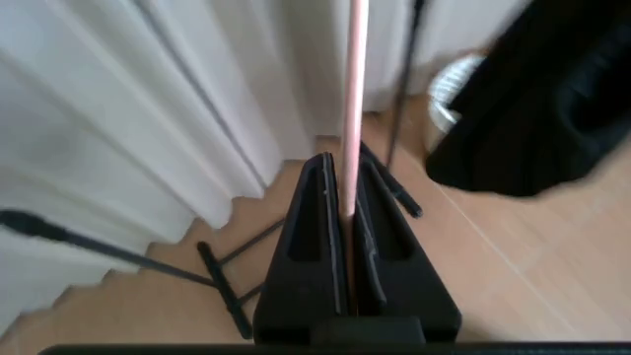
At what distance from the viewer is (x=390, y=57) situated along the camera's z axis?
111.5 centimetres

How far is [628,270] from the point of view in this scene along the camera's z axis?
1.056 meters

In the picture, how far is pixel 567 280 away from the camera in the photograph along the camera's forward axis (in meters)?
1.064

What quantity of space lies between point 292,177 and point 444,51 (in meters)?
0.837

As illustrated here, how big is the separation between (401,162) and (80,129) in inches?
42.35

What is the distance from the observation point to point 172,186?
0.910m

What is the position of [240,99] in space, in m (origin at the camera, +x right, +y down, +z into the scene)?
(-0.200, -0.212, 0.881)

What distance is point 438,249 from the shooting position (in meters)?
1.155

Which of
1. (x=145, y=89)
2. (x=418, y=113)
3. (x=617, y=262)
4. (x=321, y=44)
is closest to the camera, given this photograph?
(x=145, y=89)

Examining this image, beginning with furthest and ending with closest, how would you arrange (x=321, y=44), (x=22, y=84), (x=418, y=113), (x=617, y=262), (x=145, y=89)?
(x=418, y=113) → (x=617, y=262) → (x=321, y=44) → (x=145, y=89) → (x=22, y=84)

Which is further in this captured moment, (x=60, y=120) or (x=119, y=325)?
(x=119, y=325)

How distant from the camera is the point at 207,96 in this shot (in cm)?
76.3

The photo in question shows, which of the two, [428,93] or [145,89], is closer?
[145,89]

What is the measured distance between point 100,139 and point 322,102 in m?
0.693

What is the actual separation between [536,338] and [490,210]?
1.424 ft

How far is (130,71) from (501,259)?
1236 millimetres

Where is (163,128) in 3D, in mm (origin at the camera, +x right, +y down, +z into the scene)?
(-375, -120, 803)

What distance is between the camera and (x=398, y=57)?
1167 mm

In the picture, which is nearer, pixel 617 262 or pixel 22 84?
pixel 22 84

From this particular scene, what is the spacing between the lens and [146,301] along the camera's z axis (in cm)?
120.5

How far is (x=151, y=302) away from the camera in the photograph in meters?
1.203

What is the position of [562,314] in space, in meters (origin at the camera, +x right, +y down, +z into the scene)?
(0.804, 0.445, 1.024)

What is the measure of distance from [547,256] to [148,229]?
1360 millimetres
